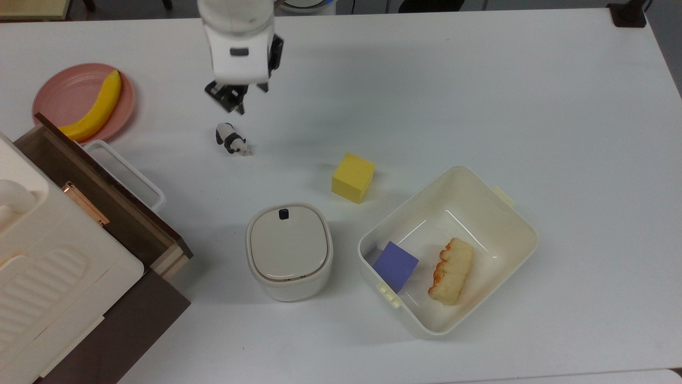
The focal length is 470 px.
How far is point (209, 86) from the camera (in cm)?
65.6
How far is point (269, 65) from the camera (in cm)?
73.3
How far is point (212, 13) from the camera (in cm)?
52.6
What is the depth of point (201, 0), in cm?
52.5
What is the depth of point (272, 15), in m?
0.564
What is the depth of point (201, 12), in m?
0.545
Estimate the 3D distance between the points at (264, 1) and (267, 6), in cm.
1.3
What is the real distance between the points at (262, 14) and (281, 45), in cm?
15.9
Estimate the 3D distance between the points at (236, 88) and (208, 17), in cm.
16.9
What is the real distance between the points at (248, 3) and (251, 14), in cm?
2.2
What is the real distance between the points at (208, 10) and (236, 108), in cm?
22.1
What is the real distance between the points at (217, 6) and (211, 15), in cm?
2.6
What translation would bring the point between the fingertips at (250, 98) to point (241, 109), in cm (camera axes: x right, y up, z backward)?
-0.9, -2.2, 2.7
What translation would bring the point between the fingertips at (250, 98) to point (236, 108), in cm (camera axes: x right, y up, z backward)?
-1.5, -2.1, 3.3
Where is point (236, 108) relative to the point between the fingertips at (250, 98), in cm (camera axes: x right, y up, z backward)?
-1.5, -2.2, 3.3
